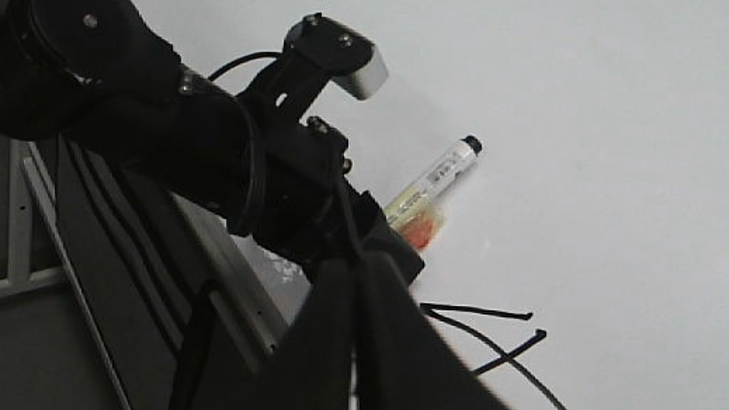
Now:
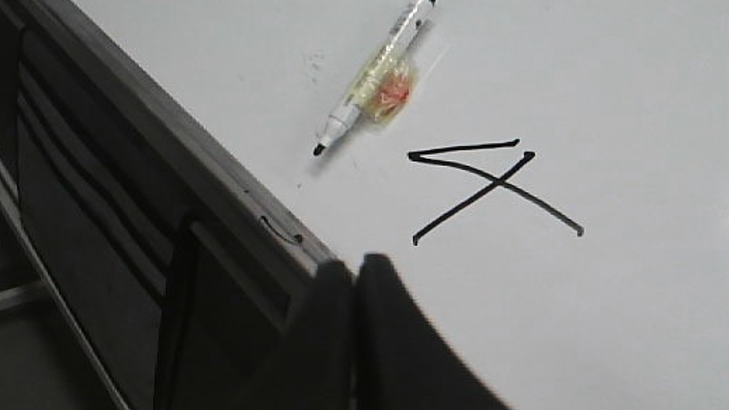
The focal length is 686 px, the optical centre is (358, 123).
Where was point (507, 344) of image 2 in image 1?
out of view
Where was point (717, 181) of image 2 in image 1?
[726, 407]
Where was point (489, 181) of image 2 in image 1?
[497, 355]
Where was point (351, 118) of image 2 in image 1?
hidden
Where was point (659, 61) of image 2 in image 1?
[686, 255]
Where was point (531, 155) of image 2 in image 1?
[543, 334]
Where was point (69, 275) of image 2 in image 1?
[96, 293]
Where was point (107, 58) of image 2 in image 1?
hidden
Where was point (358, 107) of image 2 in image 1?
hidden
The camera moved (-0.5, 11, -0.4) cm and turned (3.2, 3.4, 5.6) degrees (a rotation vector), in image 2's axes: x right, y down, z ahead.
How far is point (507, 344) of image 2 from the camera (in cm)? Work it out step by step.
In image 1: out of view, so can't triangulate
Depth ≈ 33.7 cm
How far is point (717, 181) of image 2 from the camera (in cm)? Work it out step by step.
In image 1: (726, 407)
Lens distortion: small
Without the rotation = (726, 407) rotated by (-3.2, -3.4, -5.6) degrees = (710, 408)
Shift in y = 408 - 181 = 227 px
Pixels from centre = 408 - 123 = 285 px
Depth = (focal length · move down - pixels from centre · move ahead) / shift = (686 · 11 - 285 · (-0.4)) / 227 = (7546 - (-114)) / 227 = 7660 / 227 = 33.7 cm
